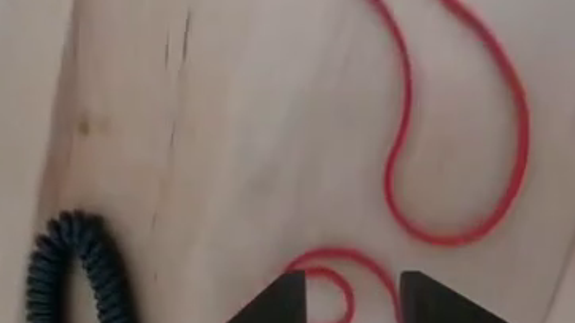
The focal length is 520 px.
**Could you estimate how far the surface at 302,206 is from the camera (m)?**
0.132 metres.

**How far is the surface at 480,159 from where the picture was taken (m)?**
0.124 metres.

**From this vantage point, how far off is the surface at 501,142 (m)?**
0.123 metres.

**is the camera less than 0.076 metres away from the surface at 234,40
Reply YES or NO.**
NO.

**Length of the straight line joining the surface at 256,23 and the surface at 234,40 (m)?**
0.007 metres.

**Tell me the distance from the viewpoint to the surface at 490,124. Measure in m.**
0.123 metres.

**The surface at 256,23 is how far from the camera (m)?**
0.130 metres.

